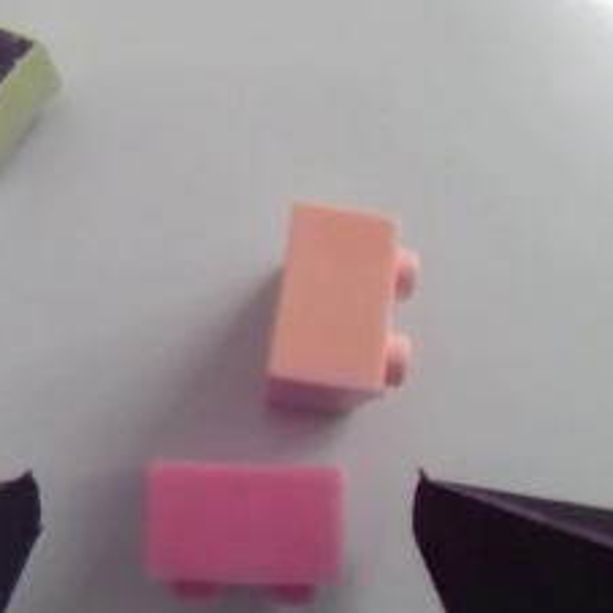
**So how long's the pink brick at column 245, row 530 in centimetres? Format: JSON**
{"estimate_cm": 3.1}

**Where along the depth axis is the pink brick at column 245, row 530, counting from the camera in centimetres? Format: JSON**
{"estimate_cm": 9.3}

